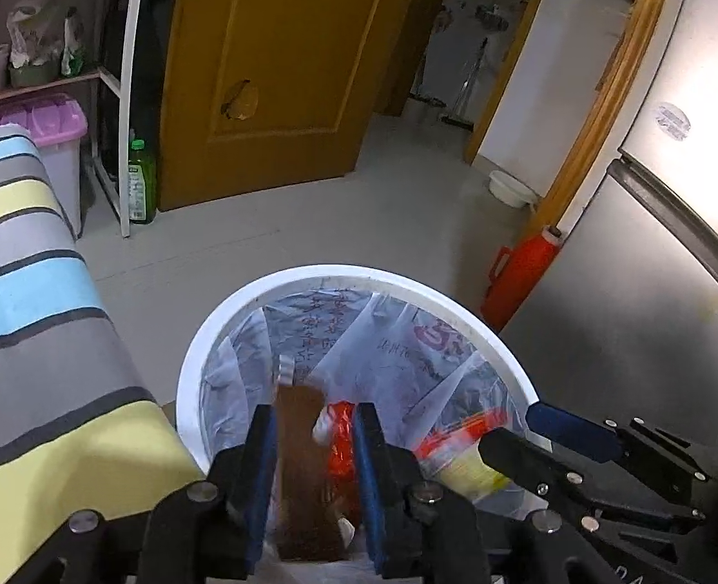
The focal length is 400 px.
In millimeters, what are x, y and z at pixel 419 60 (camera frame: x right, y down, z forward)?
(482, -1665, 2504)

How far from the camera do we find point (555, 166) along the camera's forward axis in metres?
1.99

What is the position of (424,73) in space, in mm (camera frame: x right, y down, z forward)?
(537, -1659, 2671)

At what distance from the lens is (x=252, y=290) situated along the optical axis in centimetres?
25.6

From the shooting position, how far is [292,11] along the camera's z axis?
88.0 cm

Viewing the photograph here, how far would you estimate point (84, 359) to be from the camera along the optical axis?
0.439 feet

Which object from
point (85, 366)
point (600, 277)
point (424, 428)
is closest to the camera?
point (85, 366)

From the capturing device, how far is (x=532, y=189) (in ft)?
7.00

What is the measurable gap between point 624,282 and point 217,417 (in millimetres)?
526

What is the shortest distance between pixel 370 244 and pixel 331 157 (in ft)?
1.34

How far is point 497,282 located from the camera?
1.07 m

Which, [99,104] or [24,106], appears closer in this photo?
[24,106]

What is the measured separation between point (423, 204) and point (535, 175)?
0.95m

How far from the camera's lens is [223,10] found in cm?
75.0

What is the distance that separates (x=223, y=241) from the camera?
1.03m

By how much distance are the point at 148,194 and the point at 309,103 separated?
1.910 feet

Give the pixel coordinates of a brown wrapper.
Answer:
(309, 490)

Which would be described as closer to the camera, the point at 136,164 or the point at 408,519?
the point at 408,519
